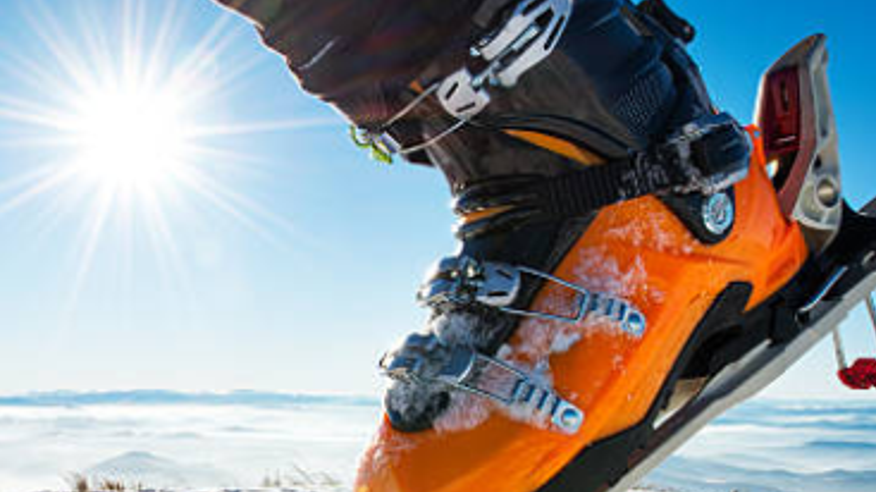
Operator: What depth does the camera see the orange plastic shell seen at column 576, row 366 at?
1) 2.192 meters 2) 0.533 meters 3) 0.263 meters 4) 1.081 meters
Robot: 2)
Operator: Which object has the greater depth, the ski boot strap seen at column 628, row 177 or the red binding lever seen at column 870, row 364?
1) the red binding lever 2) the ski boot strap
Robot: 1)
Operator: how far away is the metal clip seen at column 509, row 287 from the camera in this shot
1) 0.896 meters 2) 1.510 meters 3) 0.531 meters 4) 0.315 meters
Robot: 3)
Operator: Can you tell how far the point at column 669, row 132 is from the camera?
1) 0.557 meters 2) 0.971 meters 3) 0.319 meters 4) 1.693 meters
Robot: 1)
